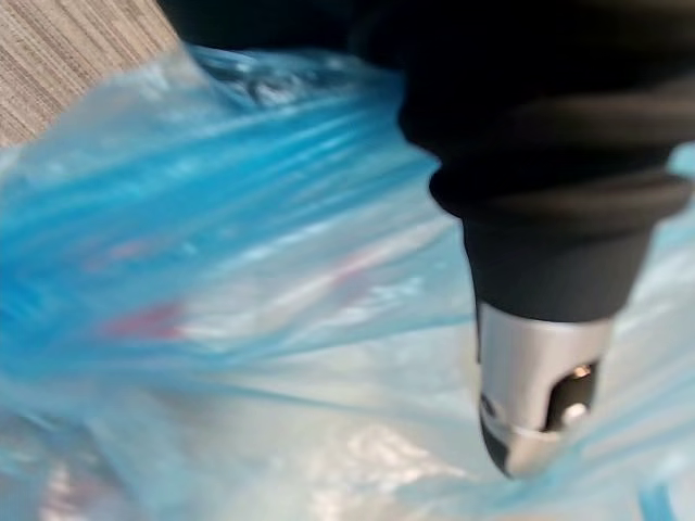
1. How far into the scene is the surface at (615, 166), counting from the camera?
7.0 cm
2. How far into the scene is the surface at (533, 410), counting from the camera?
9.5 cm
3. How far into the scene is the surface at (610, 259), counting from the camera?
7.6 cm
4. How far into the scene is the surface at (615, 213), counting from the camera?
7.0 cm
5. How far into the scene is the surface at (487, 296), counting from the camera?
9.3 cm
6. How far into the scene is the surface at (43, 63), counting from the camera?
58.9 cm
